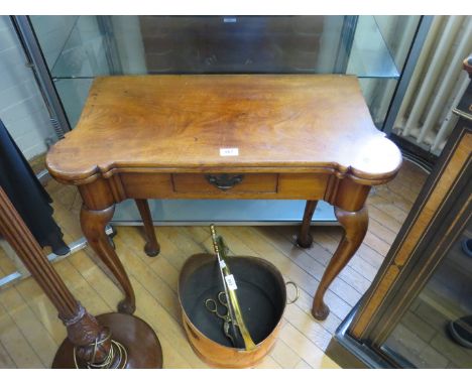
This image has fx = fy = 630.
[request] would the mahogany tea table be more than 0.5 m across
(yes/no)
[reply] Yes
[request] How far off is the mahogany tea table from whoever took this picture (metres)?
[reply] 1.6 m
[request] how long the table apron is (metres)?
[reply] 0.8 m
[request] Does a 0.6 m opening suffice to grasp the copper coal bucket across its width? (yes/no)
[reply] Yes
